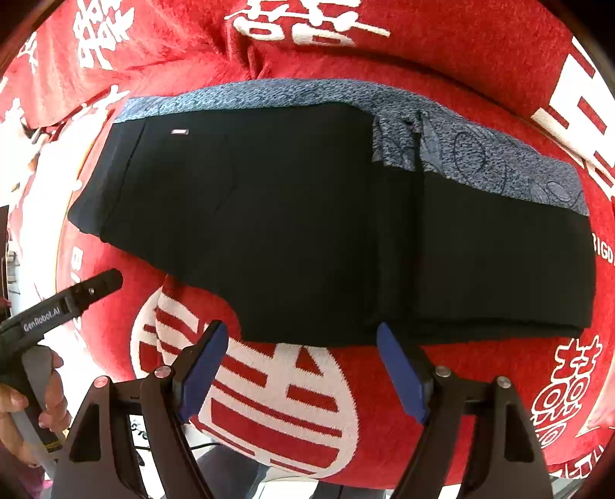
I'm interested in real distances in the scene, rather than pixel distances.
Measure the straight-line distance from the spot at (388, 239) to the spot at (477, 351).
Answer: Approx. 0.117 metres.
Tell me how far it is between the spot at (465, 236) and the spot at (192, 133).
Answer: Approx. 0.243 metres.
how far away is the spot at (192, 133) from the camera in this shot
Answer: Approx. 0.186 metres.
In this picture, how far from the camera is the spot at (388, 239)?
Answer: Approx. 0.136 metres.
